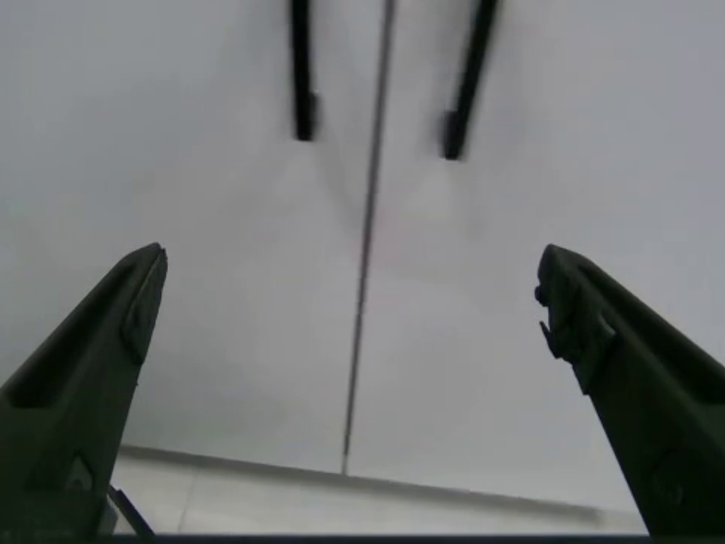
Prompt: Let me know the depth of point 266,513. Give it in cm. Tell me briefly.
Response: By my estimate, point 266,513 is 64.8 centimetres from the camera.

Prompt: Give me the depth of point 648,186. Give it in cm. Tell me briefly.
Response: The camera is separated from point 648,186 by 30.4 centimetres.

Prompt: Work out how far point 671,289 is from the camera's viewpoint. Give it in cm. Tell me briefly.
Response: The distance from the camera to point 671,289 is 35.8 centimetres.

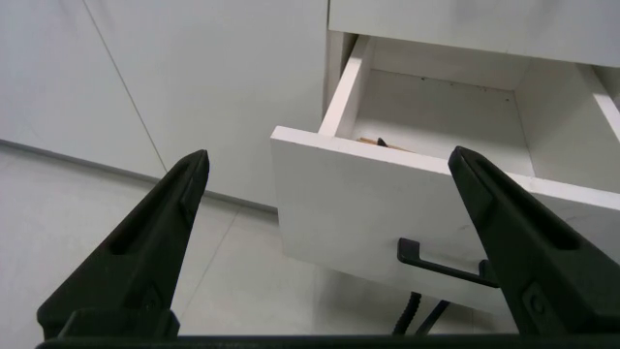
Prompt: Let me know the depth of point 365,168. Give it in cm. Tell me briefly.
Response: By my estimate, point 365,168 is 24.9 centimetres from the camera.

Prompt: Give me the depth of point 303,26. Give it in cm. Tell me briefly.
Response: The camera is separated from point 303,26 by 40.6 centimetres.

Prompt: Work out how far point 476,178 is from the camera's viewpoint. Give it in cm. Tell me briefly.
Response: The distance from the camera to point 476,178 is 10.9 centimetres.

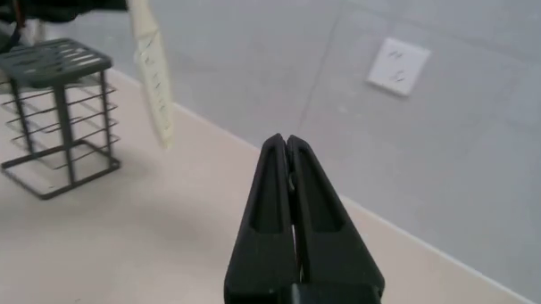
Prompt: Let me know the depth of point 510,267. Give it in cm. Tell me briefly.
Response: By my estimate, point 510,267 is 60.3 centimetres from the camera.

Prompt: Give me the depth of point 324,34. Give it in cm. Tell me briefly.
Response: The camera is separated from point 324,34 by 63.0 centimetres.

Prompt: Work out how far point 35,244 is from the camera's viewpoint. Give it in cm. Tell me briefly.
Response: The distance from the camera to point 35,244 is 38.2 centimetres.

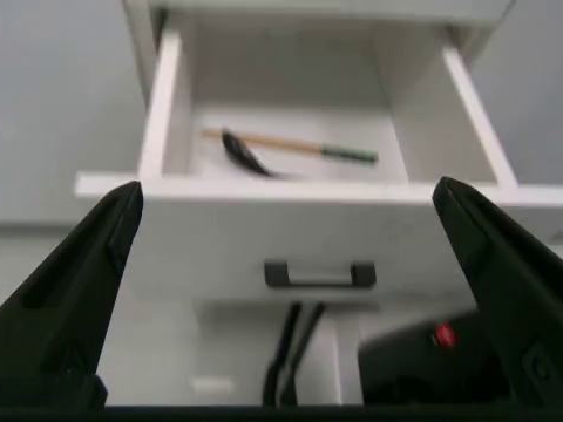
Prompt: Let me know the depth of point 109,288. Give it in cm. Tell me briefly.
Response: By my estimate, point 109,288 is 9.9 centimetres from the camera.

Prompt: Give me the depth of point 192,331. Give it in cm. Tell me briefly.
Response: The camera is separated from point 192,331 by 68.4 centimetres.

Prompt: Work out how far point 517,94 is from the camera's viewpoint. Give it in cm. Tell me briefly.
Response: The distance from the camera to point 517,94 is 49.7 centimetres.

